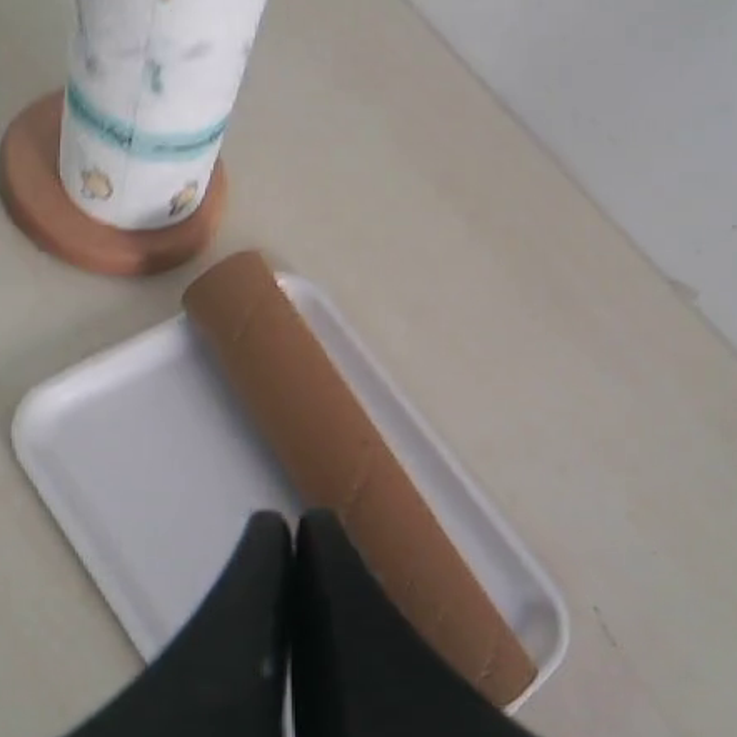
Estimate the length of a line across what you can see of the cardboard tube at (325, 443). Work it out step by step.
Actual span ≈ 24.5 cm
Edges: (210, 271), (500, 705)
Span in the image = √((500 − 210)² + (705 − 271)²) = 522 px
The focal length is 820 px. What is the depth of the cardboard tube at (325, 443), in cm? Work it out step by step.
Depth = focal length × actual span / span in the image = 820 × 24.5 / 522 = 38.5 cm
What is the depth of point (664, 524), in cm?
49.9
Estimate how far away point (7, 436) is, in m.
0.403
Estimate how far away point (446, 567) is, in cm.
38.5
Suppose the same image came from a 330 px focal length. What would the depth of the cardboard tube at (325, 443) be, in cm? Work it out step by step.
Depth = focal length × actual span / span in the image = 330 × 24.5 / 522 = 15.5 cm
